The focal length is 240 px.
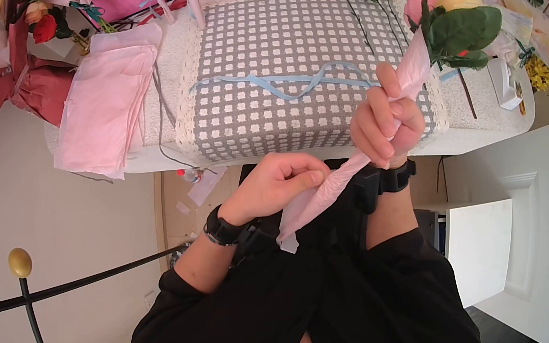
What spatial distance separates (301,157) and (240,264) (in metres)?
0.227

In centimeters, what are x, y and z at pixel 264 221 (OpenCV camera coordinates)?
(-1.3, 6.9, 31.8)

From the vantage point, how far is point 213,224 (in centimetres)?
29.6

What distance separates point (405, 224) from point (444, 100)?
248mm

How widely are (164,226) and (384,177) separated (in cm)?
128.3

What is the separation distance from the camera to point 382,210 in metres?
0.309

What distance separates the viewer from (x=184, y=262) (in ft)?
1.075

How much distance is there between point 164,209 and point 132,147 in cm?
102.3

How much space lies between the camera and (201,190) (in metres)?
1.270

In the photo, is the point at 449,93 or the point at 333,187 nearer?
the point at 333,187

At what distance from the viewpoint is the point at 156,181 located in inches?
49.14

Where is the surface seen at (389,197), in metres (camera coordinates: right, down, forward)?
(0.159, 0.034, 0.298)

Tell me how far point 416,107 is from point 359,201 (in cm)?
14.6

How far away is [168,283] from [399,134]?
39.9cm

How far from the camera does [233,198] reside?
291 mm

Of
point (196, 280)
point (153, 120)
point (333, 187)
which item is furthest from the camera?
point (153, 120)

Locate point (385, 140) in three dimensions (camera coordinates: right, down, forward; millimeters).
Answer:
(103, -29, 202)

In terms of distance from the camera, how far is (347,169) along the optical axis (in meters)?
0.258

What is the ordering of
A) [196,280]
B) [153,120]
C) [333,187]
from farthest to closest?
[153,120], [196,280], [333,187]

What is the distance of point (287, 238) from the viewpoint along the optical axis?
1.092ft

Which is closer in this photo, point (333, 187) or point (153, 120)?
point (333, 187)

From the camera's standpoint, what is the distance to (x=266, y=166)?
0.273 metres
